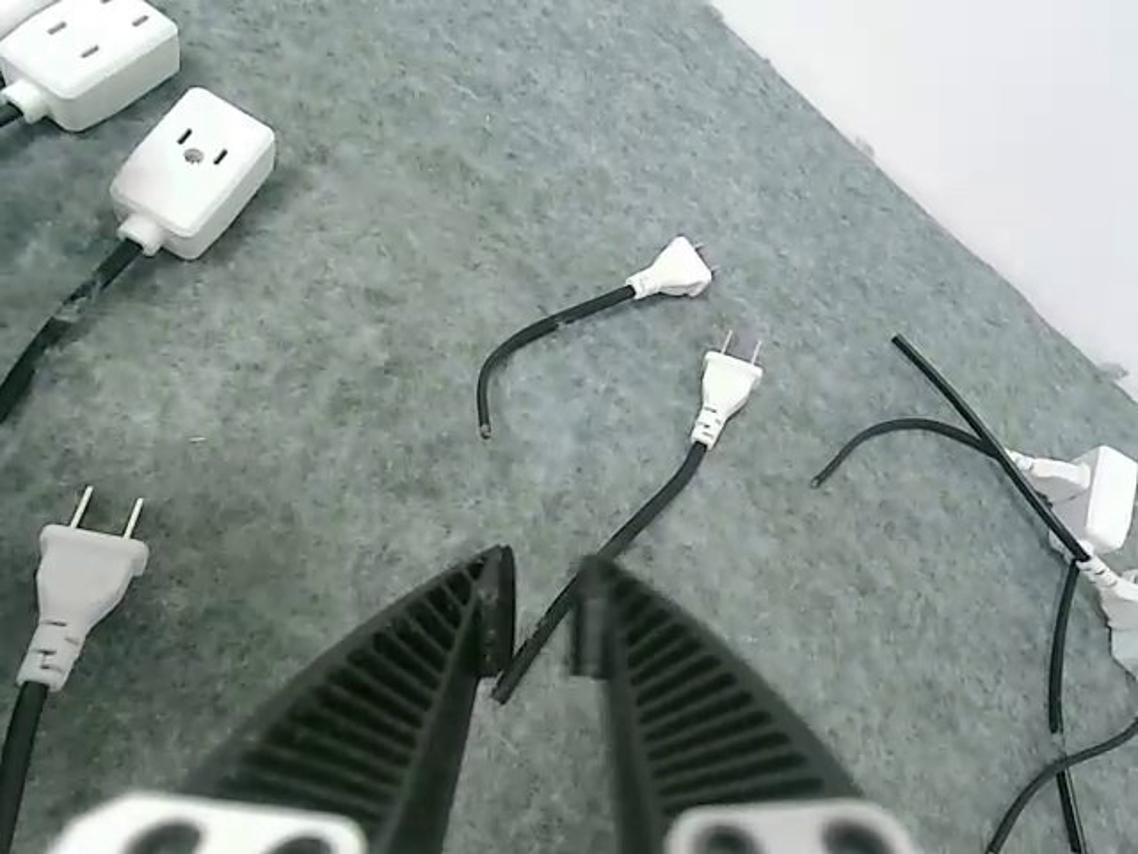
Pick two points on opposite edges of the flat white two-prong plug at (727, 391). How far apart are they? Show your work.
True span ≈ 1.8 cm
Opposite edges: (702, 387), (748, 395)
Apparent span = √((748 - 702)² + (395 - 387)²) = 47 px
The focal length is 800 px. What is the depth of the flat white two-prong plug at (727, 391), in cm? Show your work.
Distance from the camera = focal length · true span / apparent span = 800 · 1.8 / 47 = 30.6 cm
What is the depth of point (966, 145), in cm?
43.6
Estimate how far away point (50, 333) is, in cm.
22.6
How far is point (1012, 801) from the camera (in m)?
0.301
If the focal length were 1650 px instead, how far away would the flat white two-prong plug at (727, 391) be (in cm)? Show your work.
Distance from the camera = focal length · true span / apparent span = 1650 · 1.8 / 47 = 63.2 cm
